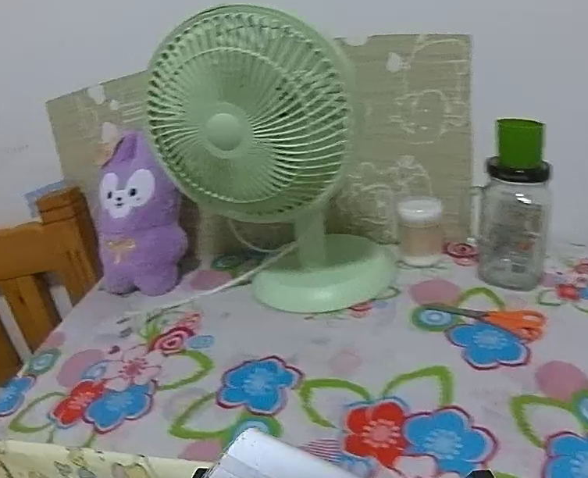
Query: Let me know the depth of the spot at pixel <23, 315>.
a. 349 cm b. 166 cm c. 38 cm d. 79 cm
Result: d
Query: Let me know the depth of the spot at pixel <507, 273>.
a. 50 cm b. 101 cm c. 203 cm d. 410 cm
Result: a
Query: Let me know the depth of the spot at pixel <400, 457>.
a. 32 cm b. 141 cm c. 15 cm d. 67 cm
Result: a
